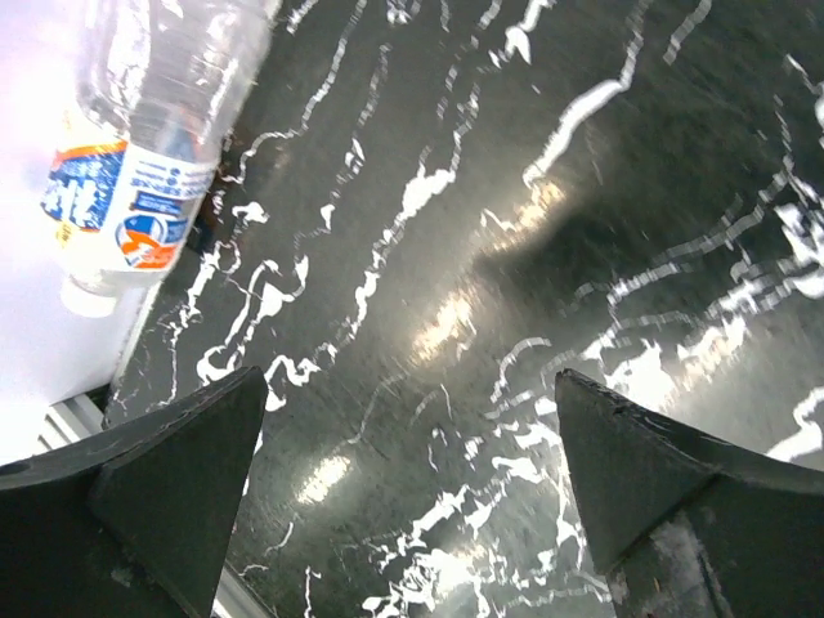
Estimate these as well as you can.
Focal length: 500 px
What is the lateral distance, with direction, from the gripper tips to the bottle at (168, 70)? Report lengths in metres.

Approximately 0.109 m to the left.

Suppose you drive the end effector forward by 0.2 m. Would you still come up short of the bottle at (168, 70)? True or false?

false

